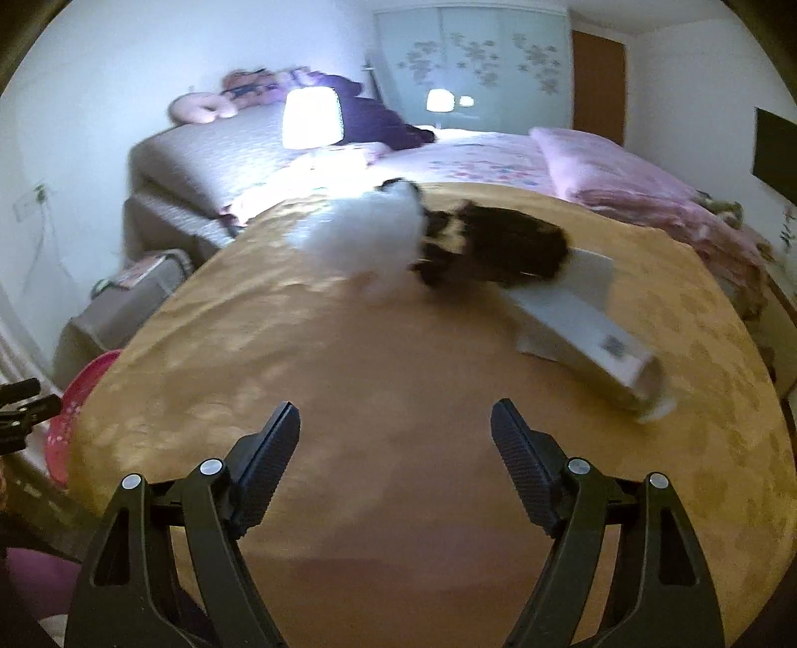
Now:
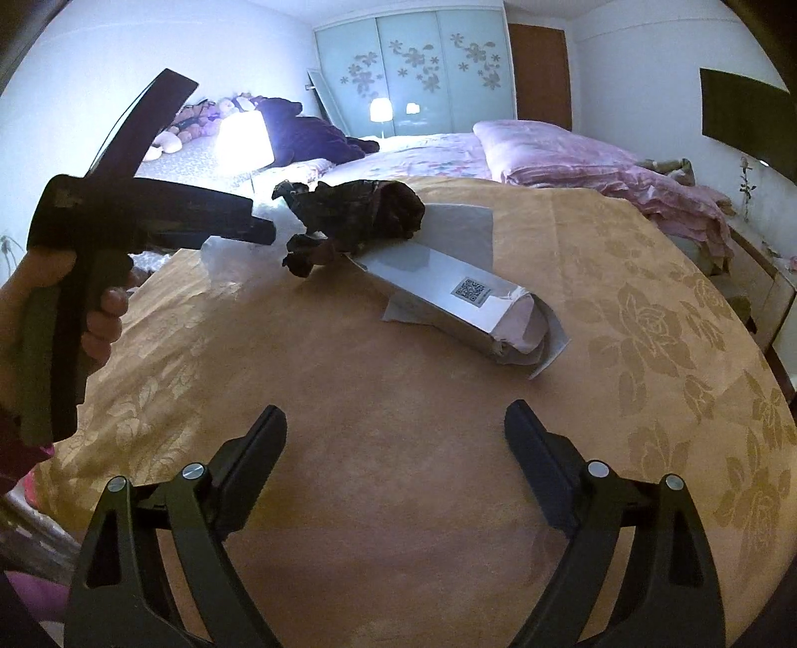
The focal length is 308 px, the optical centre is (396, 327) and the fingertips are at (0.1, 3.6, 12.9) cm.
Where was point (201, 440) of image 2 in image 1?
[342, 464]
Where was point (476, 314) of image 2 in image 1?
[616, 368]
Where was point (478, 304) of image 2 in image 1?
[618, 360]
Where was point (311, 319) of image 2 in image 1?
[444, 338]
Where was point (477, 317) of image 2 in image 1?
[617, 371]
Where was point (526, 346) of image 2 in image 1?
[644, 398]
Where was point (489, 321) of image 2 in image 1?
[626, 376]
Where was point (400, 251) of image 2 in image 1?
[544, 289]
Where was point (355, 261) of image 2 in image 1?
[502, 292]
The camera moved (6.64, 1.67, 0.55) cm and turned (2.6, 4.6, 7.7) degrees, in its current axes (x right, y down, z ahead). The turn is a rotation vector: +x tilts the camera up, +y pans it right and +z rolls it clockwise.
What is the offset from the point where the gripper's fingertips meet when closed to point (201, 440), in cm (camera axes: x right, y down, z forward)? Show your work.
Match in image 1: (342, 464)
Lens distortion: too large to triangulate
Depth ≈ 11.9 cm
Right of the camera ≈ -9.4 cm
Down from the camera ≈ 5.5 cm
From the fingertips = (right, down, depth) - fingertips = (-9.4, 5.5, 11.9) - (0.1, 3.6, 12.9) = (-9.5, 1.9, -1.0) cm
If I closed now, would that point be between the fingertips? no
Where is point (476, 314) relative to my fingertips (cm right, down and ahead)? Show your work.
Match in image 1: (616, 368)
Lens distortion: too large to triangulate
Depth ≈ 12.0 cm
Right of the camera = (x - centre x) · depth / focal length = (476 - 396) · 12.0 / 308 = 3.1 cm
Down from the camera = (y - centre y) · depth / focal length = (314 - 327) · 12.0 / 308 = -0.5 cm
From the fingertips = (right, down, depth) - fingertips = (3.1, -0.5, 12.0) - (0.1, 3.6, 12.9) = (3.0, -4.1, -0.9) cm
If I closed now, would that point be between the fingertips? no
